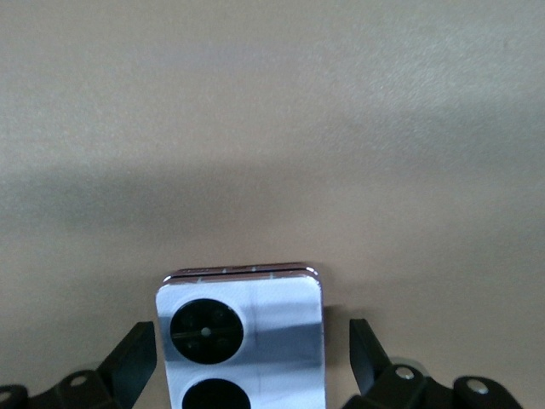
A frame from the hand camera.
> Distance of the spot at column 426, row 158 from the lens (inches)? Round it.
6 in.
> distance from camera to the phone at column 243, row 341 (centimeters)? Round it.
14 cm.
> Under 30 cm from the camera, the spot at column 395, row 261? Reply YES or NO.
YES.
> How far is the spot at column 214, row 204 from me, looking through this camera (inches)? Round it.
6 in.
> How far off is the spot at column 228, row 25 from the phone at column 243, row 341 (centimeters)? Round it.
14 cm.
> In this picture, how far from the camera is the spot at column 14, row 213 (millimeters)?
155 mm.
